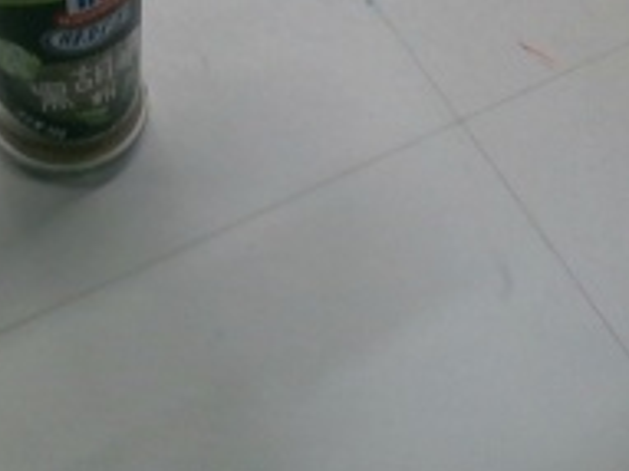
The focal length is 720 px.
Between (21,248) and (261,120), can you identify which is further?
(261,120)

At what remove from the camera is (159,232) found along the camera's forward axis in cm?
18.1

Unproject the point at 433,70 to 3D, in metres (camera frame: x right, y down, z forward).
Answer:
(0.036, -0.051, 0.224)

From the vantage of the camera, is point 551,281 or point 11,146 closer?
point 11,146

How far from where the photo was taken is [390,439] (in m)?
0.17

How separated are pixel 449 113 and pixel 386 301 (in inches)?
2.58

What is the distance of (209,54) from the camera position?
207mm

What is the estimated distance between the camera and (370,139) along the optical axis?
20.7 centimetres

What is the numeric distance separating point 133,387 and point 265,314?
1.44 inches

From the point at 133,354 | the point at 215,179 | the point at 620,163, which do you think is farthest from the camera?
the point at 620,163

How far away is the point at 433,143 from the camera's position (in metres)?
0.21

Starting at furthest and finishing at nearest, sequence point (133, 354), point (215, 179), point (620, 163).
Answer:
point (620, 163)
point (215, 179)
point (133, 354)

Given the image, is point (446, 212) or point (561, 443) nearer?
point (561, 443)

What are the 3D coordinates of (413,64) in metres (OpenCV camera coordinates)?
(0.030, -0.052, 0.223)

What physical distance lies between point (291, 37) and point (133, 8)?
0.256 feet

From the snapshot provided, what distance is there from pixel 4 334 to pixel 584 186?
0.546ft

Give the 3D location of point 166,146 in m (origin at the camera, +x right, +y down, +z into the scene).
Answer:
(-0.040, -0.024, 0.191)

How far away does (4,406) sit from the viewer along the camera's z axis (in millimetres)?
155

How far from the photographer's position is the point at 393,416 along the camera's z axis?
0.17 metres

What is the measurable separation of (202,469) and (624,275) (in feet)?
0.43

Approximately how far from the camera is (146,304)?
0.17 meters

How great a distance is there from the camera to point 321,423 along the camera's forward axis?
0.17 metres

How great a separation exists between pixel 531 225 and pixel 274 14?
0.10 meters
